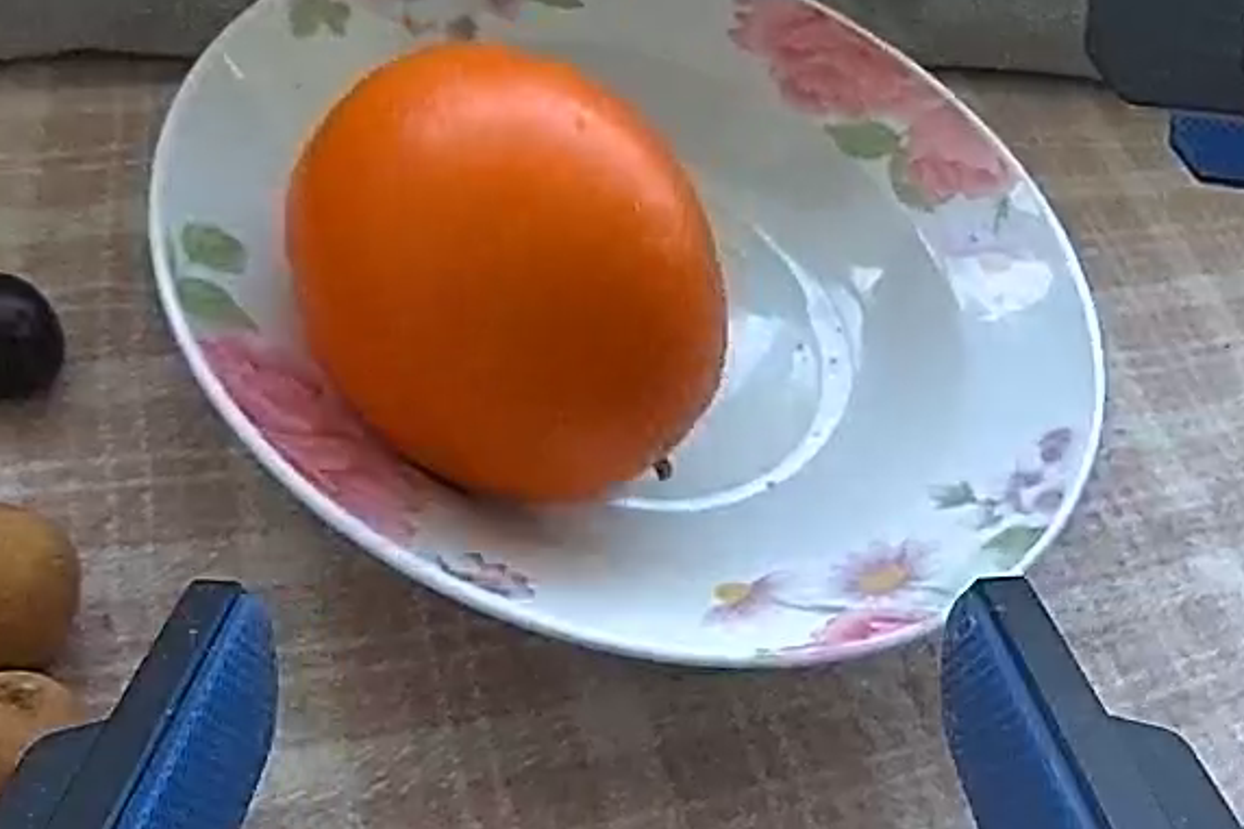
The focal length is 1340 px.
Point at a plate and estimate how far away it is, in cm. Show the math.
Pixel: (992, 423)
Edge pixels: (157, 135), (1098, 460)
Size in pixels = sqrt((1098 - 157)^2 + (460 - 135)^2) = 996 px
True size ≈ 17.8 cm
Distance from the camera = focal length * true size / size in pixels = 1340 * 17.8 / 996 = 23.9 cm
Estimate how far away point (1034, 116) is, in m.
0.368
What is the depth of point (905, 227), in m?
0.283
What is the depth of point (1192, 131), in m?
0.154
